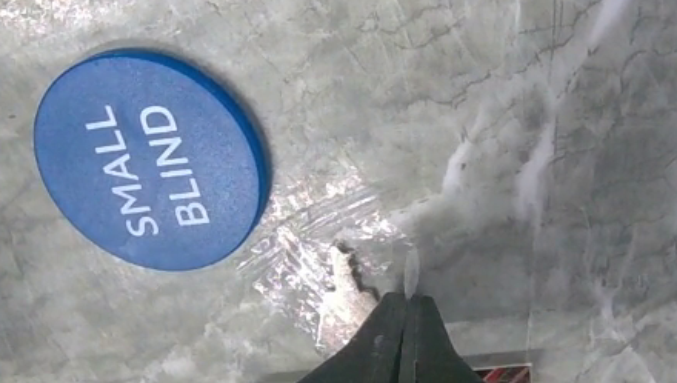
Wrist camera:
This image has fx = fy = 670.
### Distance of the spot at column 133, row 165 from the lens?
0.145 m

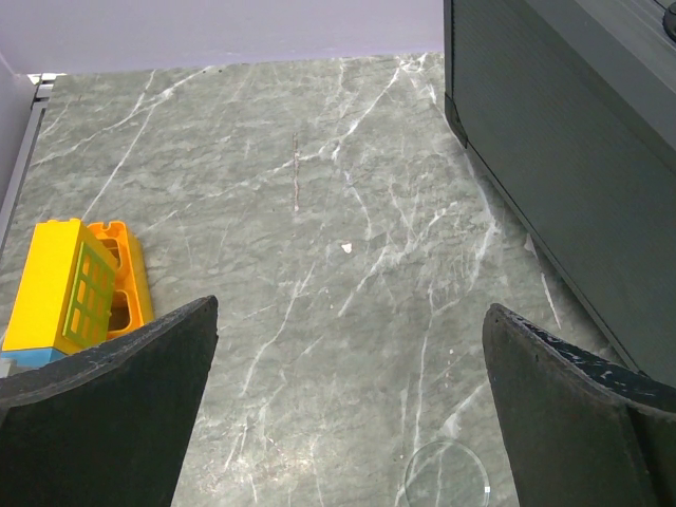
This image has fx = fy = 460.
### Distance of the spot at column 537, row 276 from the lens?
0.415 m

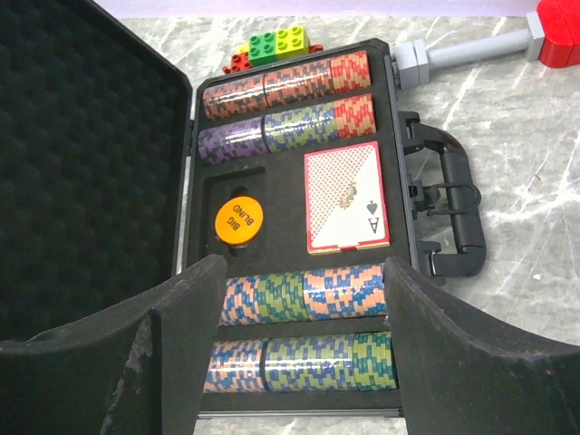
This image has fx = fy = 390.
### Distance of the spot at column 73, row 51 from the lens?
0.340 m

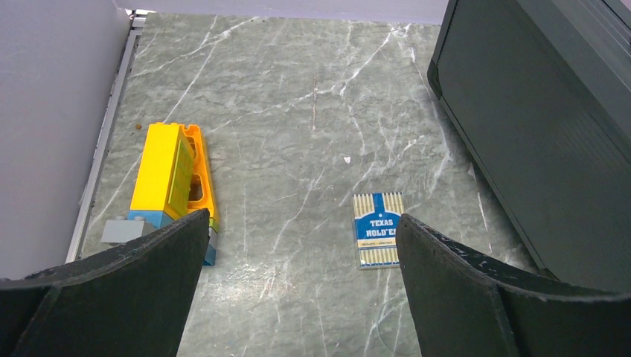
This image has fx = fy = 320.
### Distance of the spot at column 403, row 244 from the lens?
0.135 m

